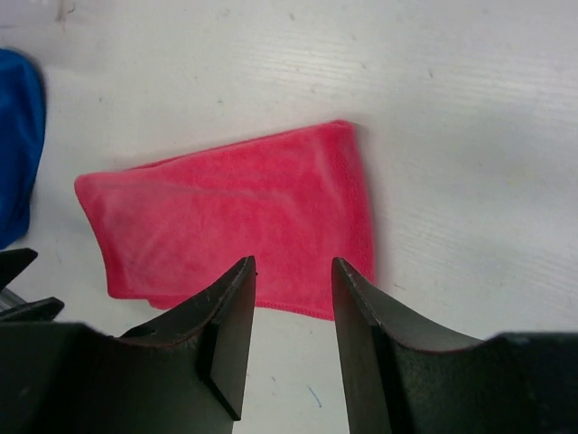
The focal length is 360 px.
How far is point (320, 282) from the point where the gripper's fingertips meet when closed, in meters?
0.142

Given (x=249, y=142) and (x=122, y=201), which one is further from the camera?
(x=122, y=201)

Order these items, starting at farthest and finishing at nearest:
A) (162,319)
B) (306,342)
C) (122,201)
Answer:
(122,201)
(306,342)
(162,319)

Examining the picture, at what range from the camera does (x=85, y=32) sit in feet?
1.154

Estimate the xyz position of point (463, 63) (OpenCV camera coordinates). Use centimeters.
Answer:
(10.0, -9.4, 20.9)

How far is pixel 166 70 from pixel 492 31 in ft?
0.844

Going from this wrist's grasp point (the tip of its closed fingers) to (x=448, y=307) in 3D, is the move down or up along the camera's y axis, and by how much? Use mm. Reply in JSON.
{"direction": "down", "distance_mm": 42}

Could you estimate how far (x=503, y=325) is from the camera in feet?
0.774

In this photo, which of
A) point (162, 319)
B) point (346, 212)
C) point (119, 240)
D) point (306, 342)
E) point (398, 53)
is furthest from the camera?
point (119, 240)

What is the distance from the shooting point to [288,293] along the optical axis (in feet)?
0.991

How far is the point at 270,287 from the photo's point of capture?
1.019 ft

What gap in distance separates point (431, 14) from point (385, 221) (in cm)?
13.3

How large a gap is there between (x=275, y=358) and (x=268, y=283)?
0.083 m

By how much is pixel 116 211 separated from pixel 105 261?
6.4cm

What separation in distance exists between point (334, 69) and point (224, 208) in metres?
0.148

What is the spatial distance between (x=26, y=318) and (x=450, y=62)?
0.340 m

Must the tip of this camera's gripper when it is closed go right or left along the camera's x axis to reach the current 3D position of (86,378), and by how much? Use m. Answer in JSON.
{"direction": "left", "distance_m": 0.020}

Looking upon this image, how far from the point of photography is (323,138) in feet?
0.801

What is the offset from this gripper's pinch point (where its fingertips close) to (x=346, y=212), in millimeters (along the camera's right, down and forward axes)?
(37, -26, 108)

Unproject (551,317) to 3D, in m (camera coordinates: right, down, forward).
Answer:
(0.161, 0.060, 0.221)

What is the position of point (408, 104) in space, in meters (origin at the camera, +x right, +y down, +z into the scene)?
(0.073, -0.077, 0.229)

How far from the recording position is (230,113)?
0.295m

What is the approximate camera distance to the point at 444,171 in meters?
0.229

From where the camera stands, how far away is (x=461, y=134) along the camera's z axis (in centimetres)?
21.9

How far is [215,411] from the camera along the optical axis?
7.6 cm

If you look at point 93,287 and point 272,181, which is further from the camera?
point 93,287

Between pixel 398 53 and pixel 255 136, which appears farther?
pixel 255 136
